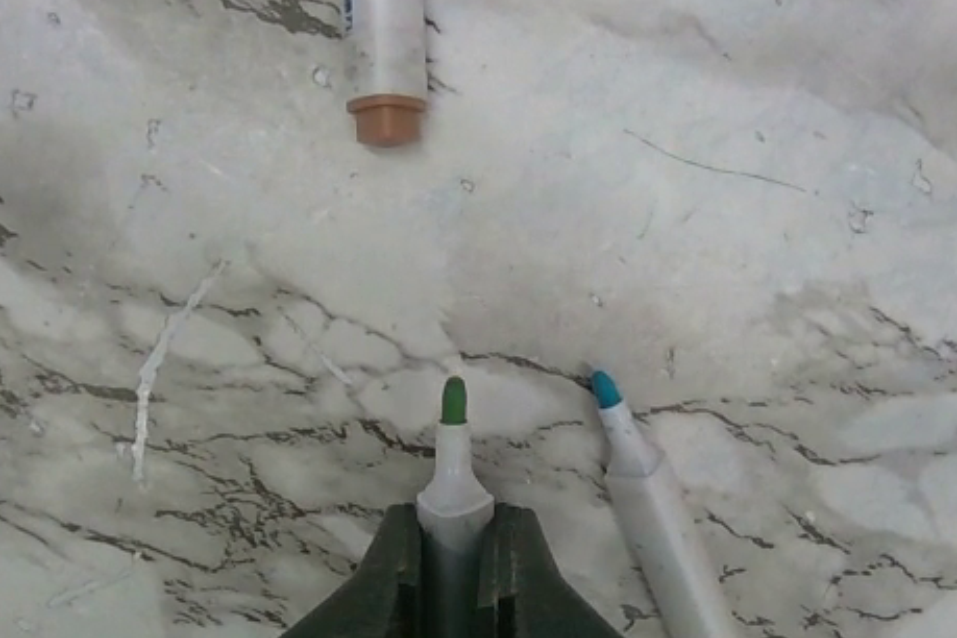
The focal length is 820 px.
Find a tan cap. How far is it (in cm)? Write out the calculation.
Location: (384, 115)
Endpoints: (357, 120), (420, 120)
Span in pixels = 420 - 357 = 63 px
Real span ≈ 1.0 cm
Depth = focal length · real span / span in pixels = 820 · 1.0 / 63 = 13.0 cm
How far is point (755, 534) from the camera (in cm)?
16.4
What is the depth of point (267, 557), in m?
0.154
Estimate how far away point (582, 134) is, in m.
0.143
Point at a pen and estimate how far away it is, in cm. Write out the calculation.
Location: (657, 526)
Endpoints: (629, 543), (688, 517)
Span in pixels = √((688 - 629)² + (543 - 517)²) = 64 px
Real span ≈ 1.2 cm
Depth = focal length · real span / span in pixels = 820 · 1.2 / 64 = 15.4 cm
